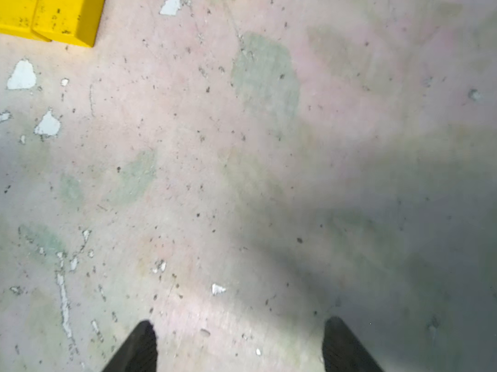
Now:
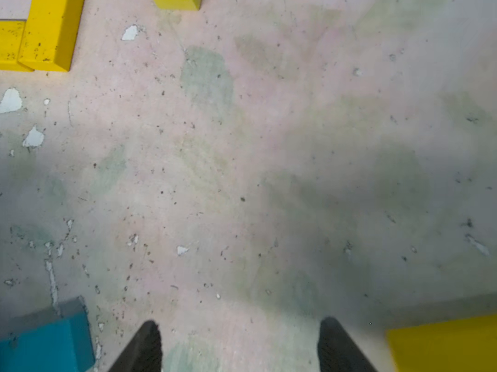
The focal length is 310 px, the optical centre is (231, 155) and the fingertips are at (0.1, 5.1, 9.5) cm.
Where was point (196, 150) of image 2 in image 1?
[245, 169]
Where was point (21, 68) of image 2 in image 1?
[36, 37]
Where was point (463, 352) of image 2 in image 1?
out of view
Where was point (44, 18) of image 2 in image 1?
out of view
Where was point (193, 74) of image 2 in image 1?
[248, 70]
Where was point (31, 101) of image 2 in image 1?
[47, 79]
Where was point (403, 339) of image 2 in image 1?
out of view
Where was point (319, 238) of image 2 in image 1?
[395, 306]
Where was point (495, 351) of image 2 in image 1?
out of view
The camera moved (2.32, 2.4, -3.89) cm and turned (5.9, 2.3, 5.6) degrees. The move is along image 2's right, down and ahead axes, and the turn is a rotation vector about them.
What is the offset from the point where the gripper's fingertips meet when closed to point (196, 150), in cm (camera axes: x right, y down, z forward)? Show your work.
In image 1: (245, 169)
Lens distortion: small
Corrected for the turn = (245, 169) rotated by (-5.9, -2.3, -5.6) degrees = (236, 200)
Parallax in y = 200 - 150 = 50 px
Pixels from centre = 200 - 155 = 45 px
Depth = (focal length * move down - pixels from centre * move ahead) / parallax = (310 * 2.4 - 45 * (-3.89)) / 50 = (744 - (-175.05)) / 50 = 919.05 / 50 = 18.4 cm
Right of the camera = (x - centre x) * depth / focal length = (196 - 231) * 18.4 / 310 = -2.1 cm
Down from the camera = (y - centre y) * depth / focal length = (150 - 155) * 18.4 / 310 = -0.3 cm
Offset = (right, down, depth) - fingertips = (-2.1, -0.3, 18.4) - (0.1, 5.1, 9.5) = (-2.2, -5.4, 8.9) cm
Between the fingers? no
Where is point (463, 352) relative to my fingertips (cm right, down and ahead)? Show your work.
In image 1: out of view, so can't triangulate
Depth ~ 13.3 cm
Right of the camera ~ 10.0 cm
Down from the camera ~ 7.9 cm
Offset = (right, down, depth) - fingertips = (10.0, 7.9, 13.3) - (0.1, 5.1, 9.5) = (9.9, 2.8, 3.8) cm
Between the fingers? no
